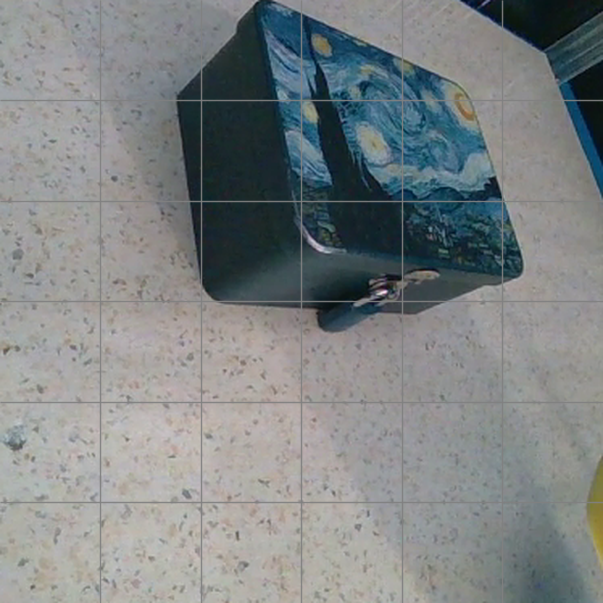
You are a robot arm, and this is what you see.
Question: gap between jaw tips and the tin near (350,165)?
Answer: around 8.2 inches

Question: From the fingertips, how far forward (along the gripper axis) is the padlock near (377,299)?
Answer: around 8.3 inches

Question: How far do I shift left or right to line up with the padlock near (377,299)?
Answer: right 2.0 inches

